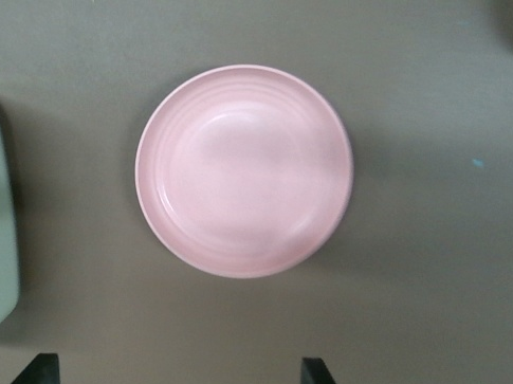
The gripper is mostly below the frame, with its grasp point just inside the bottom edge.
> Fingertips to the pink plate near (x=243, y=166), what's the distance? Measure in centimeters.
26.2 centimetres
